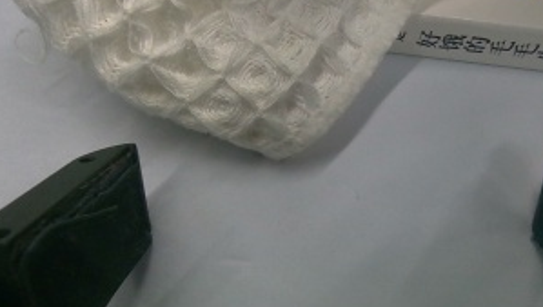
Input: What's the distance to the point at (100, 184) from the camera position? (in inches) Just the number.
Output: 3
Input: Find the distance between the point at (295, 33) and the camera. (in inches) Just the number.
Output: 4
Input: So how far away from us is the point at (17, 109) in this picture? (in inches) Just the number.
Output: 5
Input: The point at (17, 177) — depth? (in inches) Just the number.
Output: 4
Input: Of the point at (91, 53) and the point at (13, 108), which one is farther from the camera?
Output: point at (13, 108)
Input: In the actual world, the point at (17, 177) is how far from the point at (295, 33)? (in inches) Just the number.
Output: 3
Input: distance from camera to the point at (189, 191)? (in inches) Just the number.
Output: 4
